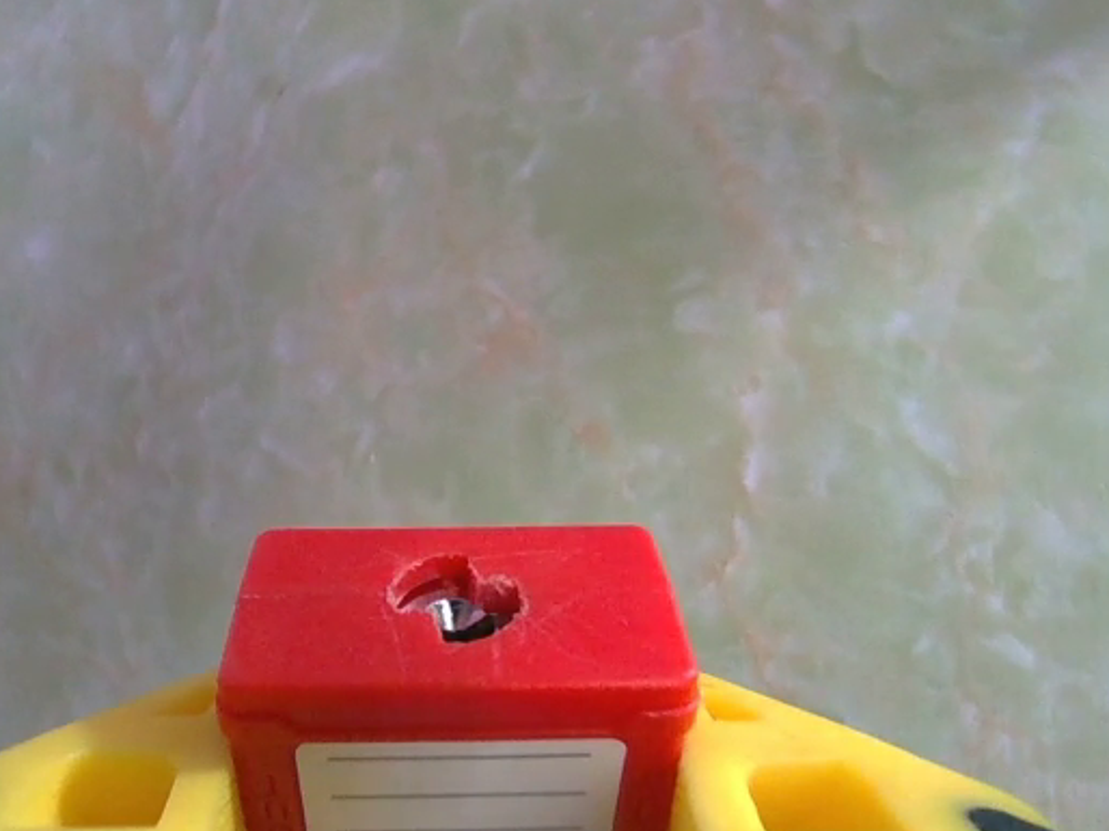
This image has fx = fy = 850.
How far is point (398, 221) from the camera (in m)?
0.351
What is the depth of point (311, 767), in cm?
6.8
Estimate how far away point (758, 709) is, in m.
0.079
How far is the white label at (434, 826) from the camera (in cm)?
7.3
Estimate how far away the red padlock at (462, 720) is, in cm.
6.7
